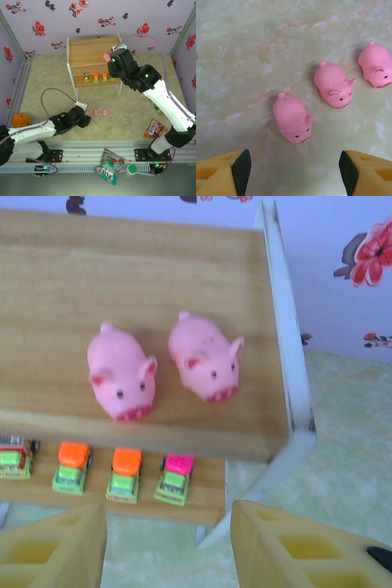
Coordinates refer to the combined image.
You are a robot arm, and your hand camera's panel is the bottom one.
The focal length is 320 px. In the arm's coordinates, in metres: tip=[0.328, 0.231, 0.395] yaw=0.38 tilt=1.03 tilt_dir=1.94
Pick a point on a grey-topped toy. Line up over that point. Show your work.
Grey-topped toy: at (12, 454)
Spot straight below the gripper: (166, 544)
Gap right in the picture ~ -0.142 m
Gap up in the picture ~ 0.101 m
Picture right, in the arm's axes = (cos(yaw), sin(yaw)) = (cos(0.38), sin(0.38)) = (0.929, 0.371)
Picture up, in the arm's axes = (-sin(yaw), cos(yaw)) = (-0.371, 0.929)
Move = gap right * picture right + gap up * picture up = -0.142 * (0.929, 0.371) + 0.101 * (-0.371, 0.929) = (-0.169, 0.041) m
Target = tip + move = (0.328, 0.231) + (-0.169, 0.041) = (0.159, 0.272) m
Distance to move = sqrt((-0.169)**2 + 0.041**2) = 0.174 m
Lined up to begin with (within 0.02 m)? 0.174 >= 0.02, so no
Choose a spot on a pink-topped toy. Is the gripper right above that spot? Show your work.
Pink-topped toy: at (177, 478)
Spot straight below the gripper: (166, 544)
Gap right in the picture ~ 0.014 m
Gap up in the picture ~ 0.077 m
Picture right, in the arm's axes = (cos(yaw), sin(yaw)) = (cos(0.38), sin(0.38)) = (0.929, 0.371)
Picture up, in the arm's axes = (-sin(yaw), cos(yaw)) = (-0.371, 0.929)
Move = gap right * picture right + gap up * picture up = 0.014 * (0.929, 0.371) + 0.077 * (-0.371, 0.929) = (-0.016, 0.077) m
Target = tip + move = (0.328, 0.231) + (-0.016, 0.077) = (0.312, 0.308) m
Distance to move = sqrt((-0.016)**2 + 0.077**2) = 0.079 m
Lined up (within 0.02 m)? 0.079 >= 0.02, so no
